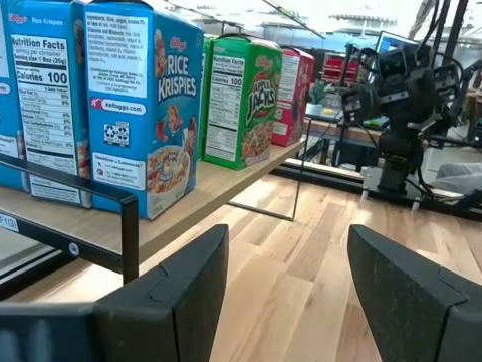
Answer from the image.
Verify: TCP axis passes within 30 millimetres of the green cereal box at (x=246, y=55). (Y/N)
N.
Report the depth value at the green cereal box at (x=246, y=55). Report lengths in mm. A rough figure will do. Number only.
288
How far forward along the gripper's pointing direction does the blue cereal box at (x=144, y=43) sit relative to the gripper's fingertips? Report lengths in mm. A rough figure will do. Number only.
86
